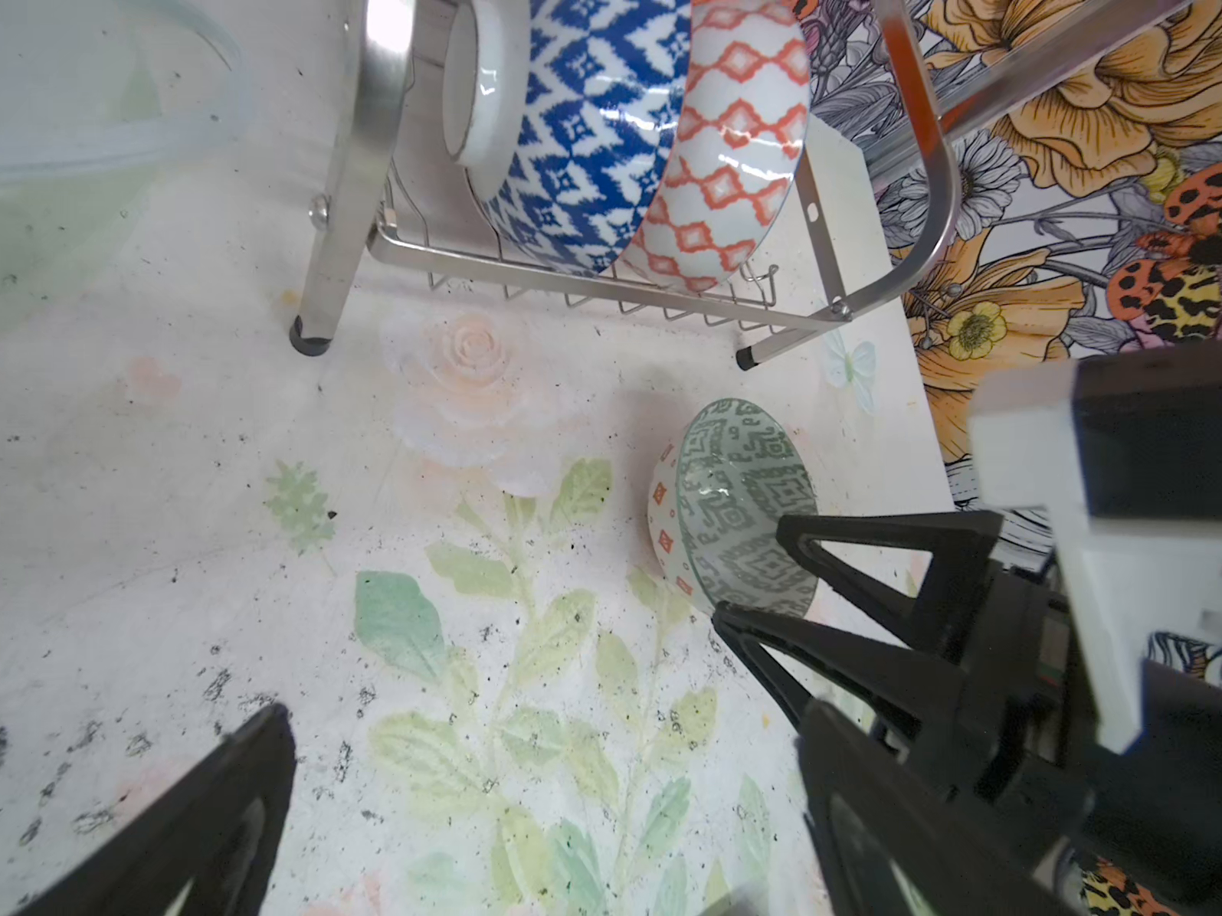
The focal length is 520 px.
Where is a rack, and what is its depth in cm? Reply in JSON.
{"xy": [355, 218], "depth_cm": 14.8}
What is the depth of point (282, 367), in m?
0.214
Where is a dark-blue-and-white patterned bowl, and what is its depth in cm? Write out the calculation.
Position in the image: (611, 49)
Edge pixels: (525, 100), (669, 150)
Span in the image = sqrt((669 - 525)**2 + (150 - 100)**2) = 152 px
Physical span ~ 4.8 cm
Distance from the camera = focal length * physical span / span in the image = 520 * 4.8 / 152 = 16.4 cm
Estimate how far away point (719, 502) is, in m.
0.327
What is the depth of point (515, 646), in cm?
24.3
